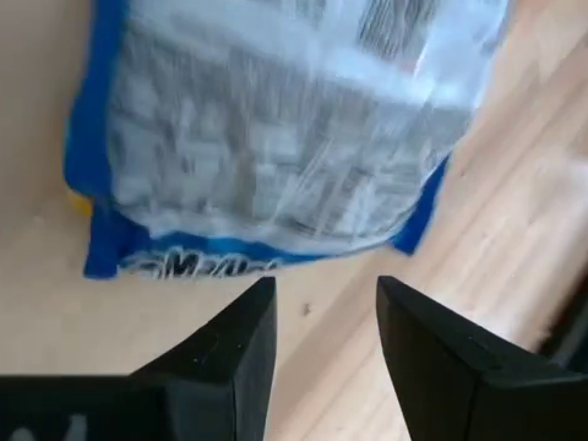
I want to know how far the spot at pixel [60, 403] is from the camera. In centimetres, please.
3.4 centimetres
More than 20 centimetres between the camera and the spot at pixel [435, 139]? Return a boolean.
false
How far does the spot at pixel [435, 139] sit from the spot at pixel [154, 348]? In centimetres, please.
11.5 centimetres
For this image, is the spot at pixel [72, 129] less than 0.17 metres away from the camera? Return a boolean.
true
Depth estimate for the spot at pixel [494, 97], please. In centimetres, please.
20.8 centimetres
